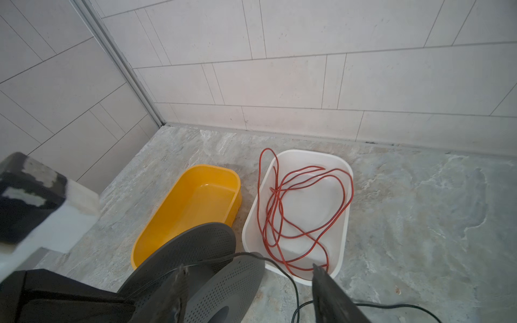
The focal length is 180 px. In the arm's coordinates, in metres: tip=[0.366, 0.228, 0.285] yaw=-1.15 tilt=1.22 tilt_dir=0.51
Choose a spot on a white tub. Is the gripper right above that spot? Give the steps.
White tub: pixel (344, 223)
Spot straight below the gripper: below the picture
Error right in the picture ~ 0.117 m
Error up in the picture ~ 0.115 m
Picture right, in the arm's axes = (cos(yaw), sin(yaw)) = (cos(-1.15), sin(-1.15)) = (0.408, -0.913)
Picture up, in the arm's axes = (-sin(yaw), cos(yaw)) = (0.913, 0.408)
Move = error right * picture right + error up * picture up = 0.117 * (0.408, -0.913) + 0.115 * (0.913, 0.408) = (0.153, -0.060) m
Target = tip + move = (0.366, 0.228) + (0.153, -0.060) = (0.519, 0.168) m
Length of the move = sqrt(0.153**2 + (-0.060)**2) = 0.164 m
Lined up (within 0.02 m)? 0.164 >= 0.02, so no
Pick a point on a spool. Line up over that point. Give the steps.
Spool: pixel (223, 285)
Spot straight below the gripper: below the picture
Error right in the picture ~ -0.048 m
Error up in the picture ~ 0.022 m
Picture right, in the arm's axes = (cos(yaw), sin(yaw)) = (cos(-1.15), sin(-1.15)) = (0.408, -0.913)
Picture up, in the arm's axes = (-sin(yaw), cos(yaw)) = (0.913, 0.408)
Move = error right * picture right + error up * picture up = -0.048 * (0.408, -0.913) + 0.022 * (0.913, 0.408) = (0.001, 0.053) m
Target = tip + move = (0.366, 0.228) + (0.001, 0.053) = (0.367, 0.281) m
Length of the move = sqrt(0.001**2 + 0.053**2) = 0.053 m
Lined up before moving (within 0.02 m)? 0.053 >= 0.02, so no
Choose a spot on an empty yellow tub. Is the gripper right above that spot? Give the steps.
Empty yellow tub: pixel (196, 201)
Spot straight below the gripper: below the picture
Error right in the picture ~ -0.190 m
Error up in the picture ~ 0.239 m
Picture right, in the arm's axes = (cos(yaw), sin(yaw)) = (cos(-1.15), sin(-1.15)) = (0.408, -0.913)
Picture up, in the arm's axes = (-sin(yaw), cos(yaw)) = (0.913, 0.408)
Move = error right * picture right + error up * picture up = -0.190 * (0.408, -0.913) + 0.239 * (0.913, 0.408) = (0.141, 0.271) m
Target = tip + move = (0.366, 0.228) + (0.141, 0.271) = (0.507, 0.499) m
Length of the move = sqrt(0.141**2 + 0.271**2) = 0.305 m
Lined up (within 0.02 m)? 0.305 >= 0.02, so no
